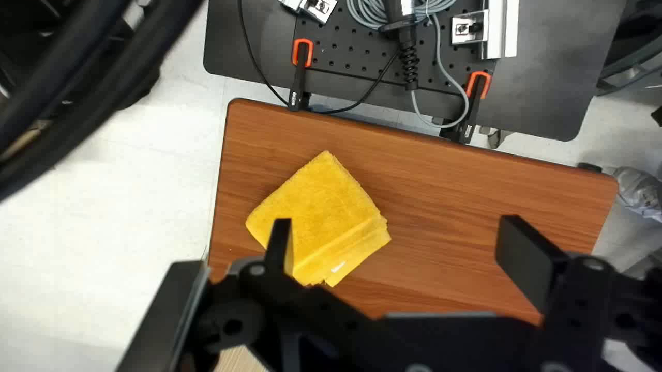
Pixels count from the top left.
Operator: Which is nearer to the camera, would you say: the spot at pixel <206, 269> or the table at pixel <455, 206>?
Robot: The spot at pixel <206, 269> sits closer.
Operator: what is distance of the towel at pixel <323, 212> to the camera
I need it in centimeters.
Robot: 57.8 centimeters.
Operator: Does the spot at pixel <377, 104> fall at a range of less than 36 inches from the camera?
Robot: yes
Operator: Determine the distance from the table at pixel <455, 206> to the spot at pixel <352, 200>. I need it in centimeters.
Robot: Just about 15.9 centimeters.
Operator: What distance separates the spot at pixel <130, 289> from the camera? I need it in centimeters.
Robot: It's about 155.6 centimeters away.
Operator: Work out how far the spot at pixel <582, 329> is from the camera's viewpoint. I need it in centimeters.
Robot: I'd say 8.4 centimeters.
